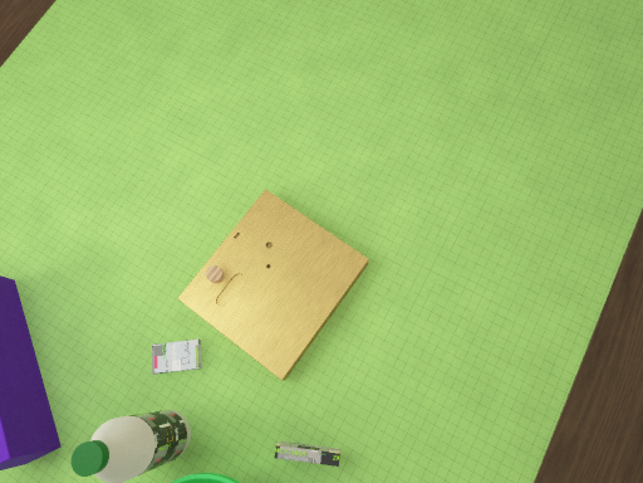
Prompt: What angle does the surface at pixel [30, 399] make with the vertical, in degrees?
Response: Around 0°.

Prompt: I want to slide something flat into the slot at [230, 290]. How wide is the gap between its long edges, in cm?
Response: Around 2.0 centimetres.

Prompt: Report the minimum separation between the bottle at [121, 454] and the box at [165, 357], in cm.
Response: Around 4.9 centimetres.

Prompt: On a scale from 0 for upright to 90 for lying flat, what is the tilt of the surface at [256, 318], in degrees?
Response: Around 90°.

